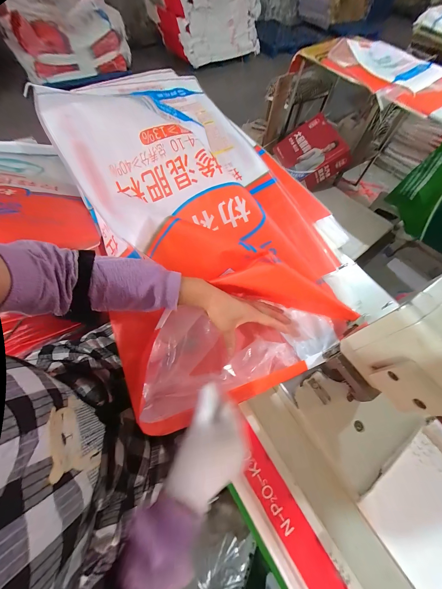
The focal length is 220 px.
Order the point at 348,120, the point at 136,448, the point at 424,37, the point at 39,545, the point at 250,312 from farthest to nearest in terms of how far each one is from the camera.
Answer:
the point at 424,37, the point at 348,120, the point at 136,448, the point at 250,312, the point at 39,545

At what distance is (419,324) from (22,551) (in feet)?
1.259

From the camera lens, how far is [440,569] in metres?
0.300

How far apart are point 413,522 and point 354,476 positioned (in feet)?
0.284

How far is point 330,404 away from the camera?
39.0 centimetres

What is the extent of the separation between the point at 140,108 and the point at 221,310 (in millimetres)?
471

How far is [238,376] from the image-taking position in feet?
1.304

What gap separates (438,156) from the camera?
1.064 meters

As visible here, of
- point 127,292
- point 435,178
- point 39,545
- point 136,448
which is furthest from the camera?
point 435,178

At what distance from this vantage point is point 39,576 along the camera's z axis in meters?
0.175

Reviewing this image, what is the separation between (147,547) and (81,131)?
2.085ft

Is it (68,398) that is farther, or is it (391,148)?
(391,148)

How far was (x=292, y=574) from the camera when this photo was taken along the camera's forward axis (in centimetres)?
33.2

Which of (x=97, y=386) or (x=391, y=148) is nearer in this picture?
(x=97, y=386)

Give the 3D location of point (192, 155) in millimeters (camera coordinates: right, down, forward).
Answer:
(-58, -278, 449)

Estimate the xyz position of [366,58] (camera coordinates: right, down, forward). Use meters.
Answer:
(0.769, -1.252, 1.185)

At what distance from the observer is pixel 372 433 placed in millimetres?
373

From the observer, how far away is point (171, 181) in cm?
45.5

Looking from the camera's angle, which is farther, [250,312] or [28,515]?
[250,312]

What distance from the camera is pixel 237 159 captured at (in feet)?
2.265

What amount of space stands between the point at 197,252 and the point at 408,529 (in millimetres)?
512

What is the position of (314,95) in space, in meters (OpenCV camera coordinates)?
(0.635, -1.353, 1.520)
